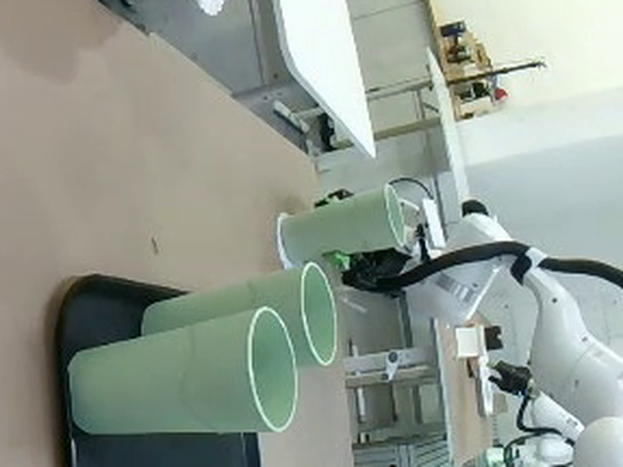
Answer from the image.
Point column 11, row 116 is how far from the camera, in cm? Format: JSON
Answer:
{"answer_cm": 55.9}
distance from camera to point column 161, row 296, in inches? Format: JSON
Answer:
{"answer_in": 28.0}
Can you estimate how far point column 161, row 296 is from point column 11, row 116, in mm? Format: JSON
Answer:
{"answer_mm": 230}
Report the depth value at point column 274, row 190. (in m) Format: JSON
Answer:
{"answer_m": 1.087}
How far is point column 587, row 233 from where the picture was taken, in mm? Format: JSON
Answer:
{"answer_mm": 5339}
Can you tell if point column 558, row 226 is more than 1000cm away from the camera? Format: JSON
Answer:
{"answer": false}
